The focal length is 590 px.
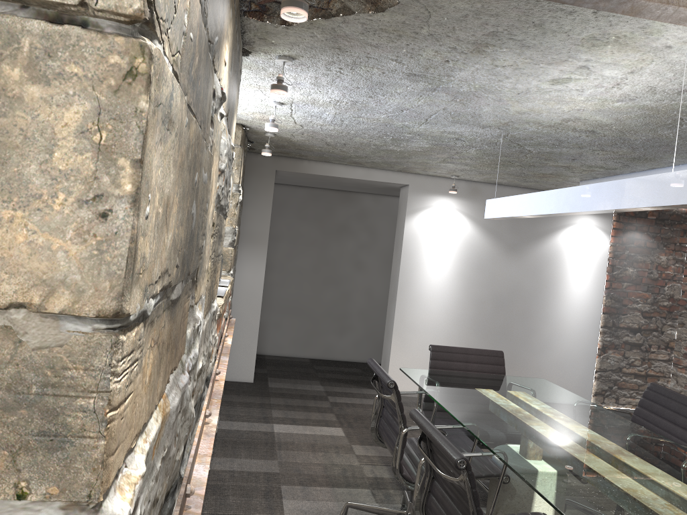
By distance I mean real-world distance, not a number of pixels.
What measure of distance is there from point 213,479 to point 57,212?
10.2ft

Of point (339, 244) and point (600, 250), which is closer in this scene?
point (600, 250)

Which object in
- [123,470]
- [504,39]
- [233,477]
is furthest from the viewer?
[233,477]

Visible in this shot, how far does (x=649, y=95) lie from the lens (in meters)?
2.51

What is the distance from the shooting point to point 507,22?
1.91 m

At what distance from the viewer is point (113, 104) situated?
1.80 ft

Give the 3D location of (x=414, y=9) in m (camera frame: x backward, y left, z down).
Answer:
(-1.89, -0.22, -0.79)

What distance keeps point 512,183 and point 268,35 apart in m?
3.95

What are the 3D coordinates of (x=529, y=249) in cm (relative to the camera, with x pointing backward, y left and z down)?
(-599, -187, -8)

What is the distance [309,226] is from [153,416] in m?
6.15

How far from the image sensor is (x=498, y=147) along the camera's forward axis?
4.00 metres

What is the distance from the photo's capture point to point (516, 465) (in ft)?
6.57

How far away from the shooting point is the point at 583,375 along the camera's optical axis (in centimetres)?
613

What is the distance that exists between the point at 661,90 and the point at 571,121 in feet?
2.22

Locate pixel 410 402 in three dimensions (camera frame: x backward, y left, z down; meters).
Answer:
(-5.50, -0.62, 1.34)

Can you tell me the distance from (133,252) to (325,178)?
5420 mm

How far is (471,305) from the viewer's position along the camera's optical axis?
5.92 meters

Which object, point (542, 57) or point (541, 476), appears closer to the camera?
point (541, 476)

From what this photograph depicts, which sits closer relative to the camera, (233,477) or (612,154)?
(233,477)

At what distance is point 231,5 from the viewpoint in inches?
61.8

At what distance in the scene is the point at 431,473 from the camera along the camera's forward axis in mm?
2094

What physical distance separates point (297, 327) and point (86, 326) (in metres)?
6.51

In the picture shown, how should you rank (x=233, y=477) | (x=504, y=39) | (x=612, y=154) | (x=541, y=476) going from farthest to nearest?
(x=612, y=154)
(x=233, y=477)
(x=504, y=39)
(x=541, y=476)
